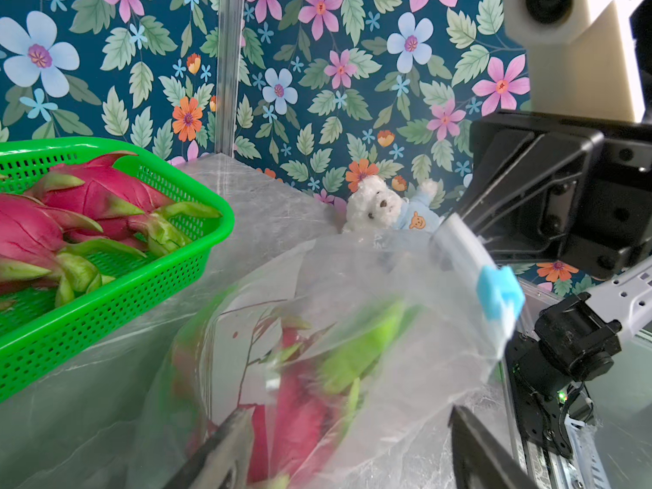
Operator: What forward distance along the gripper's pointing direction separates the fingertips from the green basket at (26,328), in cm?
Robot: Roughly 10.5 centimeters ahead of the tips.
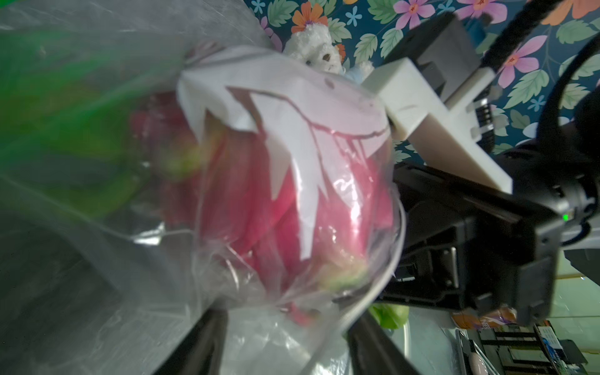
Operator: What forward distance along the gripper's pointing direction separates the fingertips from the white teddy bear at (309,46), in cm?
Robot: Roughly 41.5 centimeters ahead of the tips.
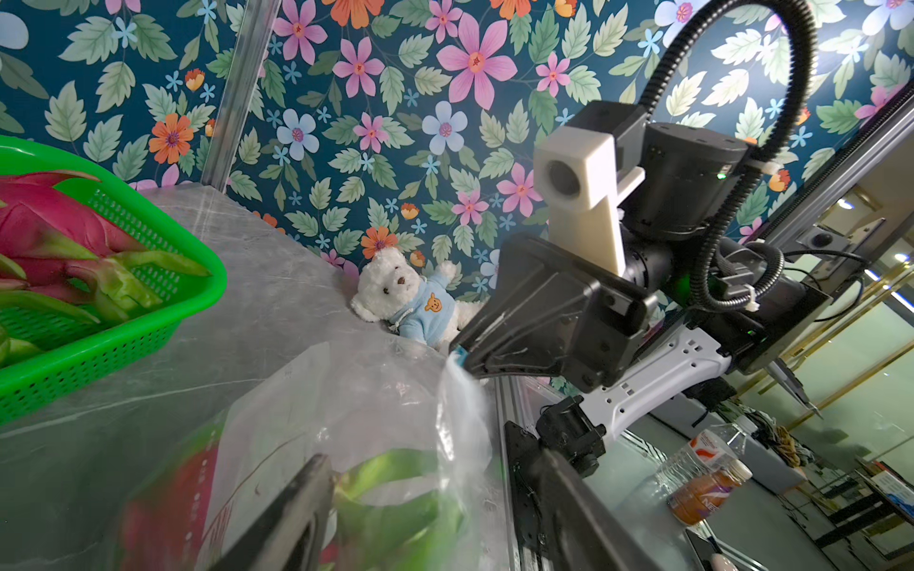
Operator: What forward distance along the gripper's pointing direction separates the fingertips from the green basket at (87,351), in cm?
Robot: Roughly 12.1 centimeters ahead of the tips.
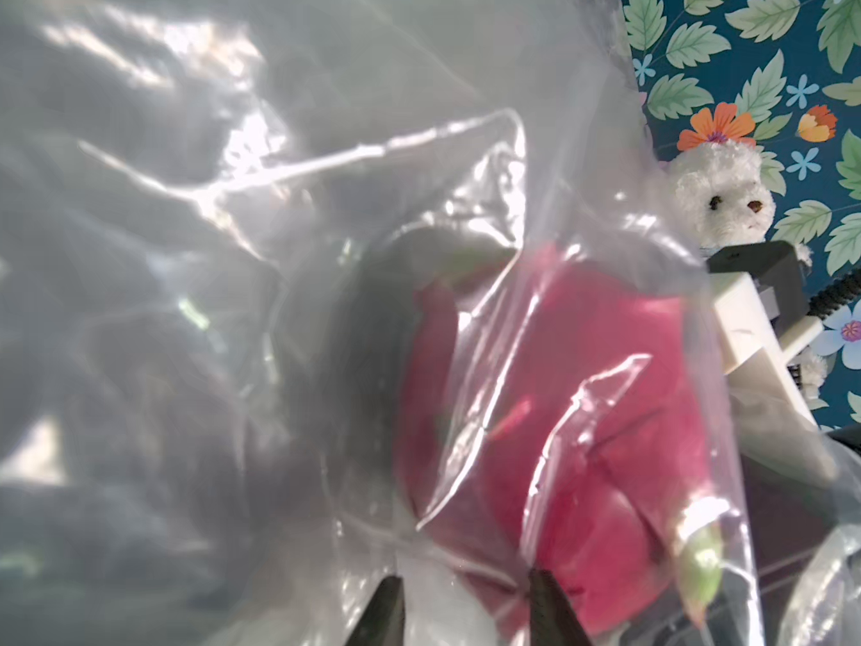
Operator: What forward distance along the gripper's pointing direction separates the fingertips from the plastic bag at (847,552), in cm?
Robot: Roughly 2.0 centimeters ahead of the tips.
